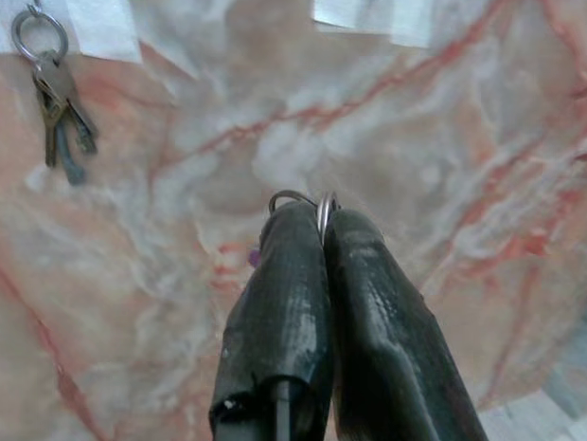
the surface at <552, 173> or the surface at <22, 323> in front	surface at <22, 323>
the surface at <451, 150> vs the surface at <475, 44> farther	surface at <451, 150>
direct distance the surface at <300, 23>–the surface at <552, 173> (mm)	358
3D distance between the surface at <22, 323> and the surface at <475, 44> (mm)	438
front-most of the surface at <521, 159>, the surface at <10, 73>	surface at <10, 73>
the surface at <10, 73>–the surface at <451, 150> distance (mm)	352
